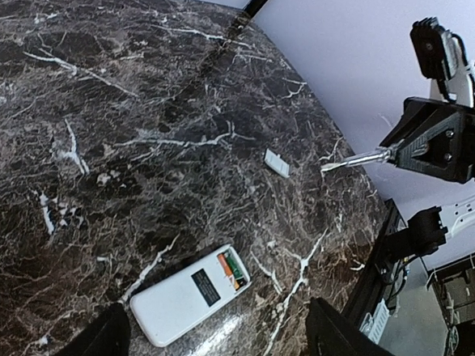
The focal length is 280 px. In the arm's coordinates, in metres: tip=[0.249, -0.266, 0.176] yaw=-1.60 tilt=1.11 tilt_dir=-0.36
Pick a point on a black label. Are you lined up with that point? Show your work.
Black label: pixel (200, 277)
Where the gripper would land, going straight down: (115, 321)
Gap right in the image ≈ 0.077 m
Gap up in the image ≈ 0.049 m
Image right, in the arm's axes = (cos(yaw), sin(yaw)) = (cos(-1.60), sin(-1.60)) = (-0.029, -1.000)
Image up, in the arm's axes = (-sin(yaw), cos(yaw)) = (1.000, -0.029)
Move = gap right × image right + gap up × image up = 0.077 × (-0.029, -1.000) + 0.049 × (1.000, -0.029) = (0.047, -0.078) m
New position = tip + move = (0.249, -0.266) + (0.047, -0.078) = (0.296, -0.344) m
Length of the move = √(0.047² + (-0.078)²) = 0.091 m
Lined up (within 0.02 m)? 0.091 ≥ 0.02, so no
